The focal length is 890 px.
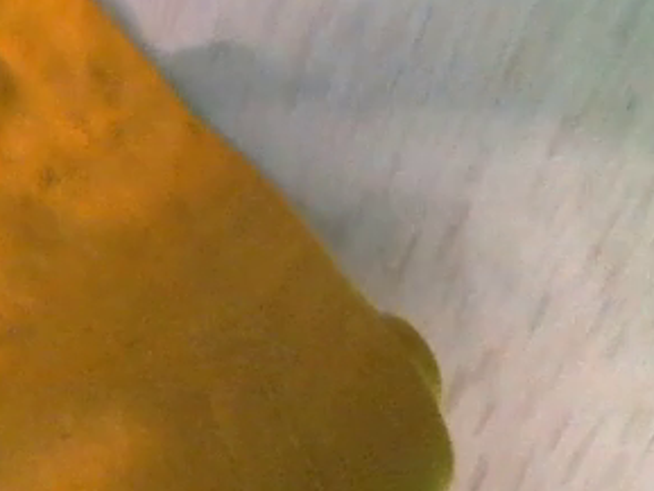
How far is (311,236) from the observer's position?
0.161m

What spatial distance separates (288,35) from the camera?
166 millimetres

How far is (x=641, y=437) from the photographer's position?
6.38 inches

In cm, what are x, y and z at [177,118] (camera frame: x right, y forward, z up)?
(-2.8, 16.6, 2.4)

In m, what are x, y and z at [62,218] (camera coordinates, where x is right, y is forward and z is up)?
(-0.050, 0.168, 0.005)

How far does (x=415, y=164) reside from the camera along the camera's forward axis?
0.164 metres

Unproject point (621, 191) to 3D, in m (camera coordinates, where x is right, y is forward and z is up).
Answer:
(0.054, 0.162, 0.010)

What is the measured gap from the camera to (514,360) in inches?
6.44

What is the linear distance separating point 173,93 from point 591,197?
0.262ft

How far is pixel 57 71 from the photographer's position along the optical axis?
0.167m

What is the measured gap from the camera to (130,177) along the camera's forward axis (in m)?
0.167

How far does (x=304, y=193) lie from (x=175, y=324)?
0.111 feet

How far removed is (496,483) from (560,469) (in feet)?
0.039

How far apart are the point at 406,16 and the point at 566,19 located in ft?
0.096

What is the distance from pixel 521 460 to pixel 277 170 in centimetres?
7.1

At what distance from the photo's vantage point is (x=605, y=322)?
0.162 meters

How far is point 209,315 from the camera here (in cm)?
15.6

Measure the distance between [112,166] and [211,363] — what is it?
0.146ft
